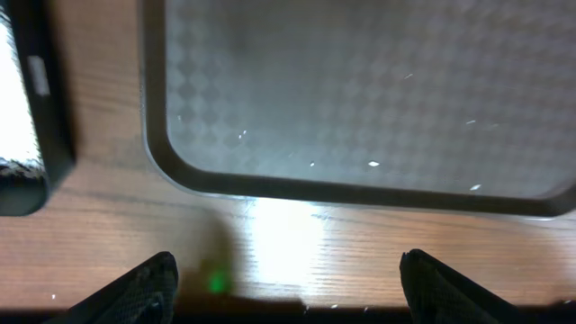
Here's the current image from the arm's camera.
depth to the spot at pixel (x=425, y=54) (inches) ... 8.8
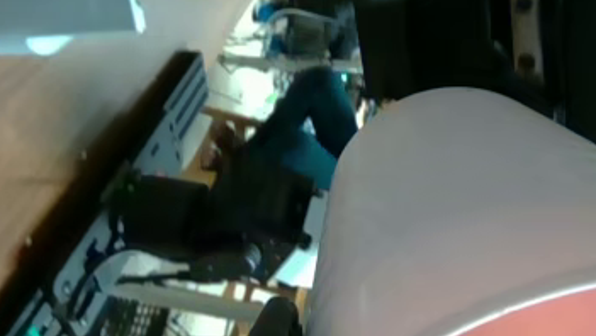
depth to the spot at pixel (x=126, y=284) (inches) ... 18.1
